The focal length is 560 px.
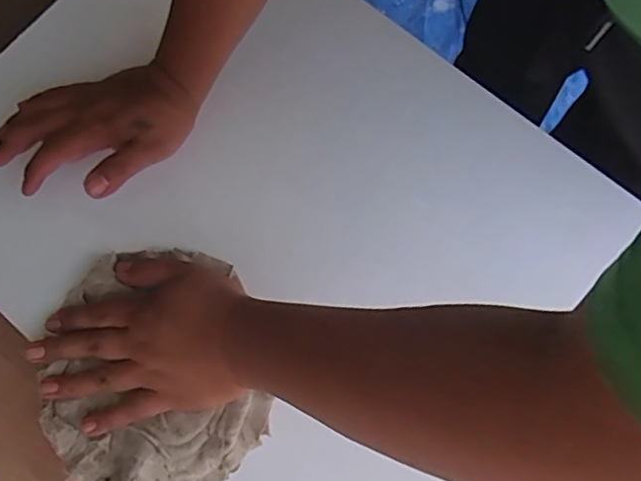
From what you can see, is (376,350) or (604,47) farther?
(604,47)

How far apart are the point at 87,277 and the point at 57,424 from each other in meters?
0.11

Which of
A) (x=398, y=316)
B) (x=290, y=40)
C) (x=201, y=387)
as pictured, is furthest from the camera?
(x=290, y=40)

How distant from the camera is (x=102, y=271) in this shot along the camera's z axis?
0.44 m

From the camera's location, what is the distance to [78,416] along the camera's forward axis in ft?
1.39

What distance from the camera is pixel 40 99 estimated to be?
439 mm

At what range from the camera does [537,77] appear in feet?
1.78

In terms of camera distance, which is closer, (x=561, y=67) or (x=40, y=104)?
(x=40, y=104)

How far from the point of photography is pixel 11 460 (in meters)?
0.44

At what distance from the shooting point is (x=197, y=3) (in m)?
0.41

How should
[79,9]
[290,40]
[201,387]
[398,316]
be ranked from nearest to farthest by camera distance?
[398,316]
[201,387]
[79,9]
[290,40]

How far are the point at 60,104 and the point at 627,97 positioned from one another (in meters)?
0.50

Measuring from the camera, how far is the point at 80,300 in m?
0.44

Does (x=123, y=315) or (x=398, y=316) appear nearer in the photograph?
(x=398, y=316)

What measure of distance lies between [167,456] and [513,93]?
1.436ft

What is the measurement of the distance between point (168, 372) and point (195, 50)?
24.5 cm

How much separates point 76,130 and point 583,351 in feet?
1.16

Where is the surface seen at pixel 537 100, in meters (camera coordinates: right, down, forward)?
(0.198, -0.132, 0.546)

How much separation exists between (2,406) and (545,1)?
1.952 ft

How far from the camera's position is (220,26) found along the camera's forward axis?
16.39 inches

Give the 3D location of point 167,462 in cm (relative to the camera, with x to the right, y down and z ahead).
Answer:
(-11.4, 16.1, 41.8)

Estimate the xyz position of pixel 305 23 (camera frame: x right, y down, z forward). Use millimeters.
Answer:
(-17, -241, 607)

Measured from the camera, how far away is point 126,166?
0.41 metres
